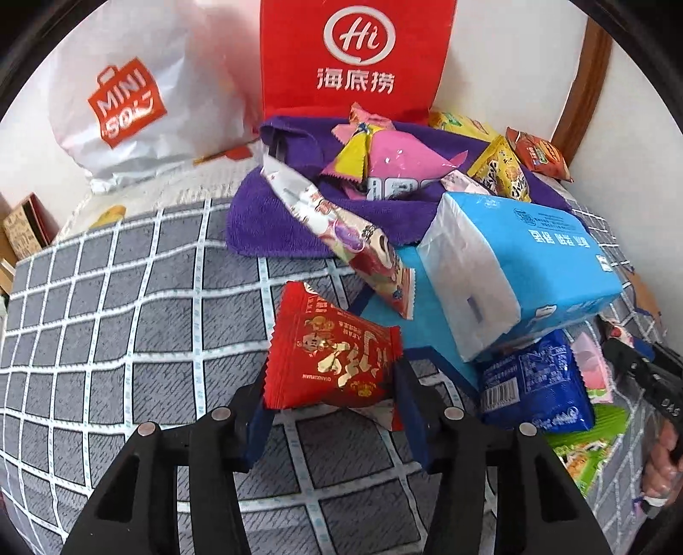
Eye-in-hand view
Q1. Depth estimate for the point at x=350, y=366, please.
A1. 90 mm

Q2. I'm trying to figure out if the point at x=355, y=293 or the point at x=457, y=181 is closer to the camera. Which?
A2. the point at x=355, y=293

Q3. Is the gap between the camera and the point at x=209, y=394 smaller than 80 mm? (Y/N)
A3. N

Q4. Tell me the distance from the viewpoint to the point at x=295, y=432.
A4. 104 mm

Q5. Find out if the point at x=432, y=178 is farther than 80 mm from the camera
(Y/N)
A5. Y

